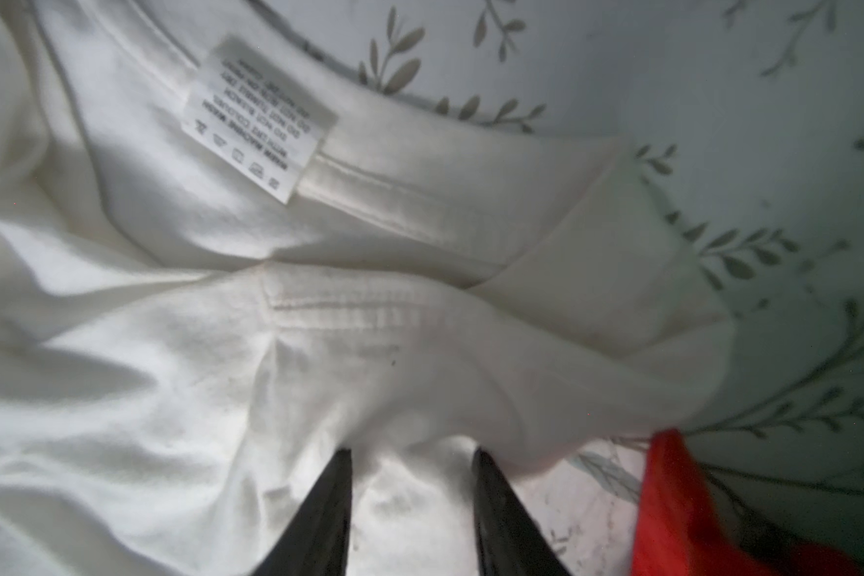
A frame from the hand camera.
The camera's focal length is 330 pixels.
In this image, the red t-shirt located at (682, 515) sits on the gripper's right.
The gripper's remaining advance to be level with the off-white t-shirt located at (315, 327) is 1.1cm.
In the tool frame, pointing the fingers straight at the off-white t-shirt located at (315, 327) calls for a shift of 2.4cm to the left and 3.9cm up.
